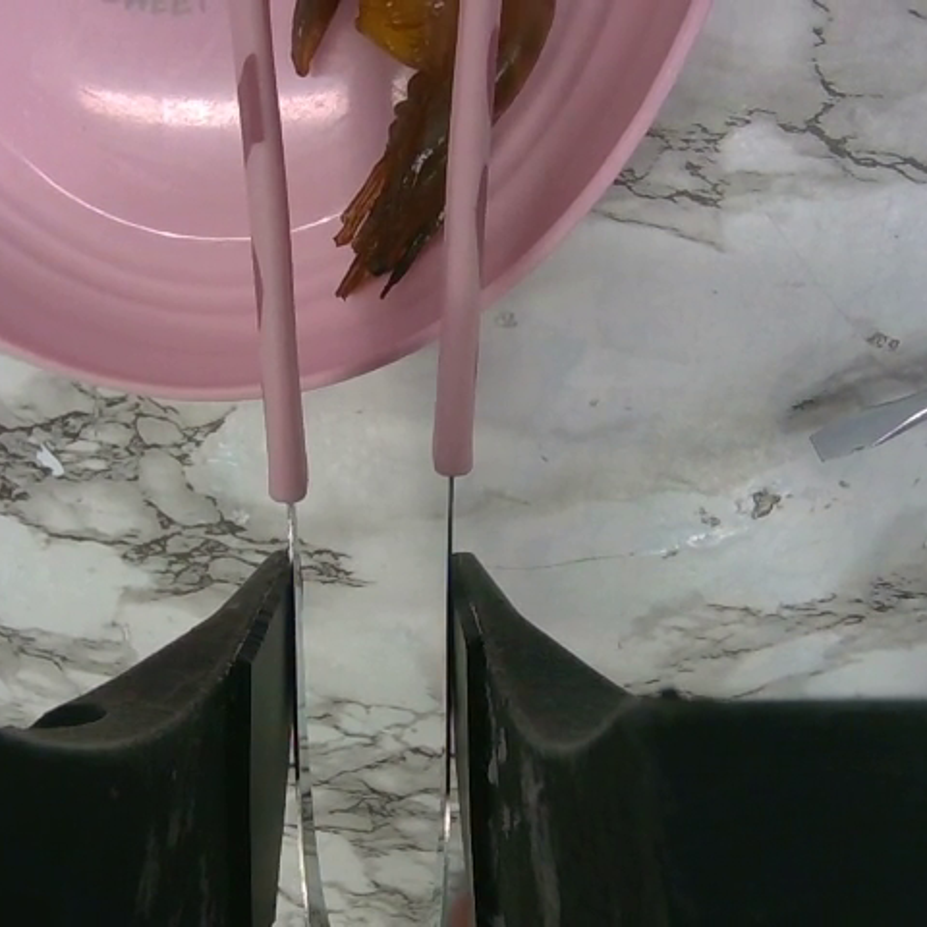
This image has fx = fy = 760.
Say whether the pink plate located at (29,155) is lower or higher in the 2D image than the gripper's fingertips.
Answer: Higher.
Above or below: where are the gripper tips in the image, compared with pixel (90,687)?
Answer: Above.
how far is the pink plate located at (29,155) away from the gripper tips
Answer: ~12.2 cm.
